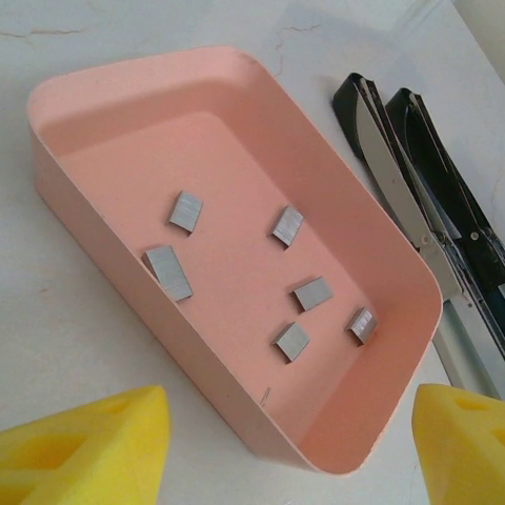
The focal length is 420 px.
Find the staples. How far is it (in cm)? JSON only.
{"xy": [169, 271], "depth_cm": 18.1}
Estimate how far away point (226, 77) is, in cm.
22.3
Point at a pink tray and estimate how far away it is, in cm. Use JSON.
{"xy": [85, 216], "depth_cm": 14.4}
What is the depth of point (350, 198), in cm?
22.8
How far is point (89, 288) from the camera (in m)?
0.17
